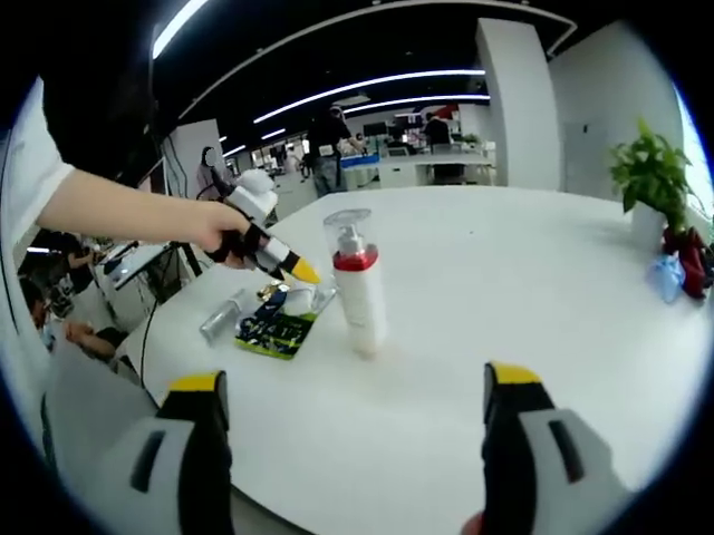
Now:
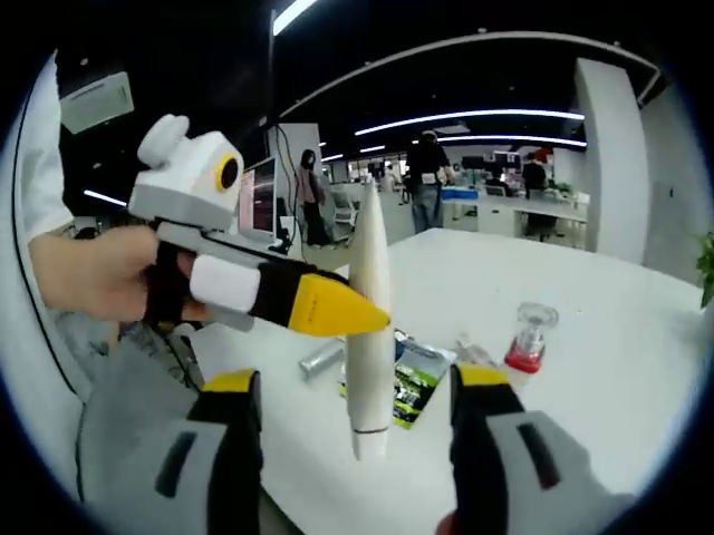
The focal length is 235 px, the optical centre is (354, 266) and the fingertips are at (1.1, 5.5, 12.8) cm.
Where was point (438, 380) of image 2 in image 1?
[317, 315]
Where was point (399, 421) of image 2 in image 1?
[281, 355]
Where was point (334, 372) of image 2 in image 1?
[231, 330]
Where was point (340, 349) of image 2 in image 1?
[231, 308]
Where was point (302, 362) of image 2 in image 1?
[202, 327]
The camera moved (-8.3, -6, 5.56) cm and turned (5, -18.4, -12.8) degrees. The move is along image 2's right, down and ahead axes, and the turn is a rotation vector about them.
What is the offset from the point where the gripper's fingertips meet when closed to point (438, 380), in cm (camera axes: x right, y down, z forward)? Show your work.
Match in image 1: (317, 315)
Lens distortion: too large to triangulate
Estimated depth ≈ 28.9 cm
Right of the camera ≈ 12.0 cm
Down from the camera ≈ 16.3 cm
Offset = (right, down, depth) − fingertips = (12.0, 16.3, 28.9) − (1.1, 5.5, 12.8) = (10.9, 10.8, 16.1) cm
Would the fingertips close on that exact spot? no
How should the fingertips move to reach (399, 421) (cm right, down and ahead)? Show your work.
Match in image 1: (281, 355)
Lens distortion: too large to triangulate
Estimated depth ≈ 23.6 cm
Right of the camera ≈ 5.5 cm
Down from the camera ≈ 19.0 cm
Offset = (right, down, depth) − fingertips = (5.5, 19.0, 23.6) − (1.1, 5.5, 12.8) = (4.4, 13.5, 10.8) cm
Would the fingertips close on that exact spot? no
